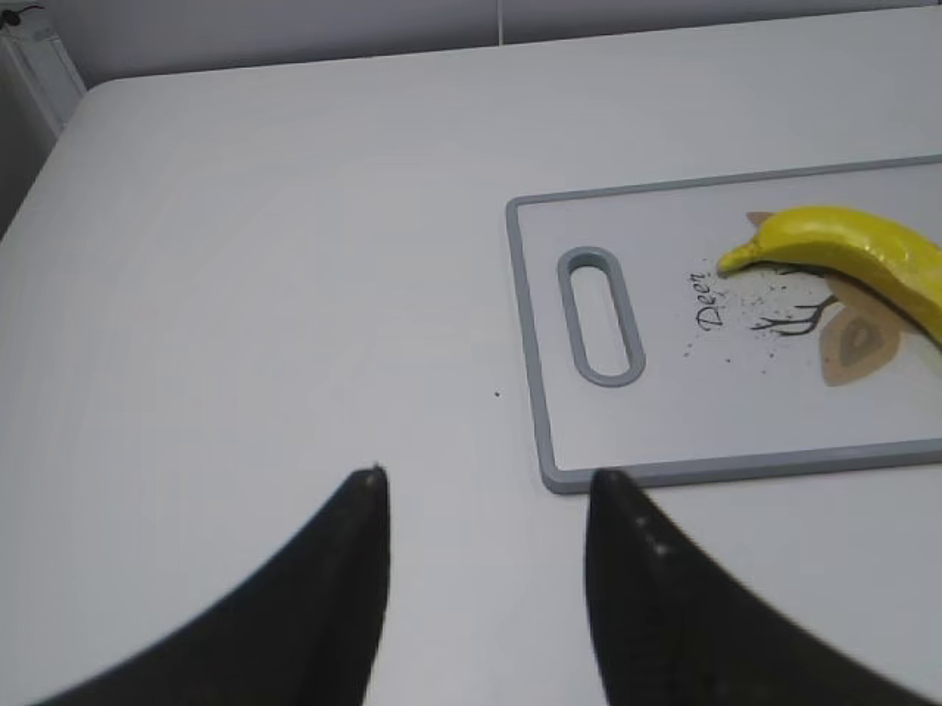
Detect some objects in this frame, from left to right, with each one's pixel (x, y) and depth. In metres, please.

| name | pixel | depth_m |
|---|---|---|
| white cutting board | [754, 372] | 0.404 |
| yellow banana | [891, 258] | 0.413 |

